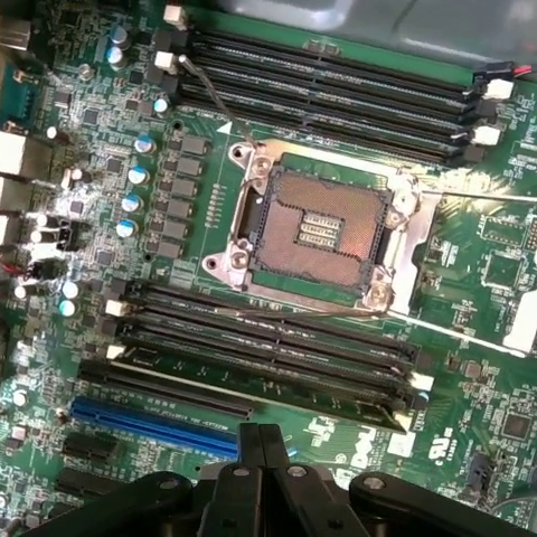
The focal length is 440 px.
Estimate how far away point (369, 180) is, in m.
0.213
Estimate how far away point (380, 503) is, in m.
0.093
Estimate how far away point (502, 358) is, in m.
0.217
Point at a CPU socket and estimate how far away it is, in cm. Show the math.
Pixel: (322, 228)
Endpoints: (261, 217), (378, 242)
Span in pixels = √((378 − 261)² + (242 − 217)²) = 120 px
Physical span ≈ 5.8 cm
Depth = focal length × physical span / span in pixels = 440 × 5.8 / 120 = 21.3 cm
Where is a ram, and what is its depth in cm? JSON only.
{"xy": [260, 387], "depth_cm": 20.5}
